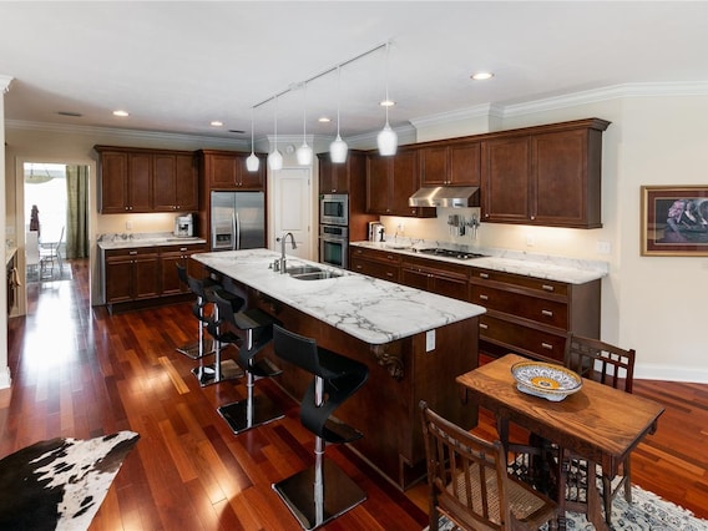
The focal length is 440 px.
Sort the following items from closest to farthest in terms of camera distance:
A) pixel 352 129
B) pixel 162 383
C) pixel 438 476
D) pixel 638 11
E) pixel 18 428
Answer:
pixel 438 476, pixel 638 11, pixel 18 428, pixel 162 383, pixel 352 129

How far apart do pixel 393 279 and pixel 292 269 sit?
1986 millimetres

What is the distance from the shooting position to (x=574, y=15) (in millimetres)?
2550

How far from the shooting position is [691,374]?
408 centimetres

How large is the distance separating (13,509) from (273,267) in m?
2.49

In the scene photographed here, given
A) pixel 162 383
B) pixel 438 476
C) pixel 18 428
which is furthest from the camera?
pixel 162 383

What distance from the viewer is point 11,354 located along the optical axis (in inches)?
182

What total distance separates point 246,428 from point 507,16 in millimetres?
3207

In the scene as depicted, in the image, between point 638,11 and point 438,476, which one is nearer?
point 438,476

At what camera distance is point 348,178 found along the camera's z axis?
6.69 metres

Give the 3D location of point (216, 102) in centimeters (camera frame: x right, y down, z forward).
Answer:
(-152, -179, 479)

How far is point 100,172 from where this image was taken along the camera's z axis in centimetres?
638

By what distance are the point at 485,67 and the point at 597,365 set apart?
121 inches

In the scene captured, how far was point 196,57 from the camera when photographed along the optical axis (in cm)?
329

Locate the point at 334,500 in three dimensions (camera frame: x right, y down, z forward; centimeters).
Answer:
(-11, 132, 245)

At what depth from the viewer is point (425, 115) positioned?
542 cm

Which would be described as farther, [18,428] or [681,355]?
[681,355]

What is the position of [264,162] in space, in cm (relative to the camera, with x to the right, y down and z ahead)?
(-151, -174, 734)

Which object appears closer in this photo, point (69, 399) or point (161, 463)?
point (161, 463)

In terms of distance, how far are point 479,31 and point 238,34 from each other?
155cm

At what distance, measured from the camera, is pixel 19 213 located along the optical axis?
19.6 feet

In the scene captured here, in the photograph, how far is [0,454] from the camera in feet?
9.23

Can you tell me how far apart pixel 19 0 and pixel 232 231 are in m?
4.81
